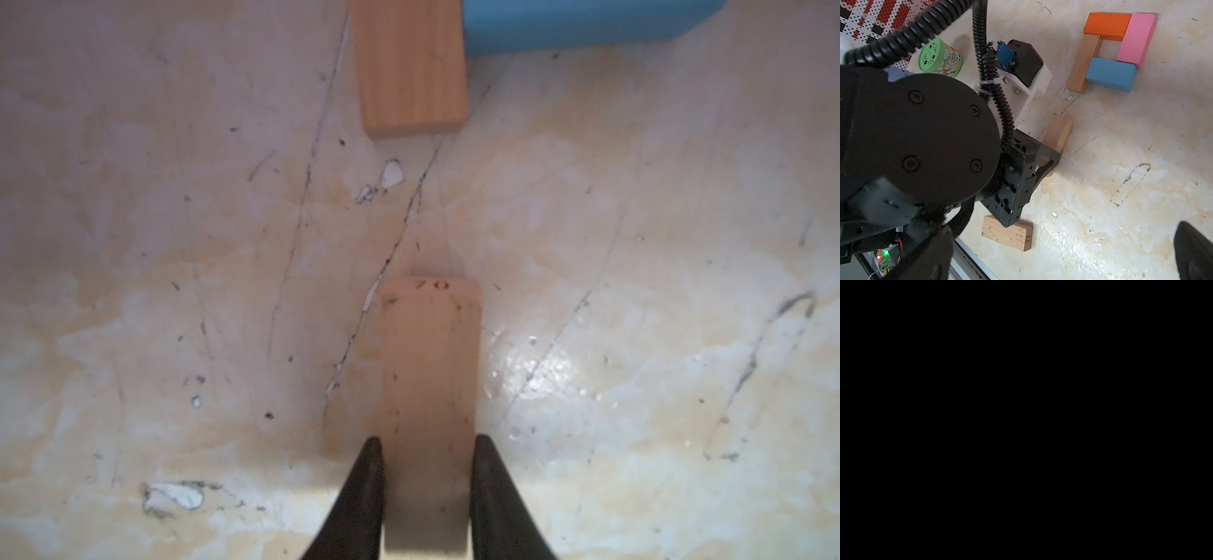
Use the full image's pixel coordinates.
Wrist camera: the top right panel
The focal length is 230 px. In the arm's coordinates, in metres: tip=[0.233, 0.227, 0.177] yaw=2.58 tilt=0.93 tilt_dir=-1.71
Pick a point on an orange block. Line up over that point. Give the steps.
Orange block: pixel (1108, 26)
Spot straight below the gripper: (1138, 219)
Error right in the picture ≈ -0.009 m
Error up in the picture ≈ 0.215 m
Picture right, in the arm's axes = (cos(yaw), sin(yaw)) = (cos(2.58), sin(2.58)) = (-0.846, 0.533)
Picture up, in the arm's axes = (-sin(yaw), cos(yaw)) = (-0.533, -0.846)
Move = error right × picture right + error up × picture up = -0.009 × (-0.846, 0.533) + 0.215 × (-0.533, -0.846) = (-0.107, -0.187) m
New position = tip + move = (0.233, 0.227) + (-0.107, -0.187) = (0.126, 0.040) m
Distance to move = √((-0.107)² + (-0.187)²) = 0.215 m
Lined up already (within 0.02 m)? 0.215 ≥ 0.02, so no
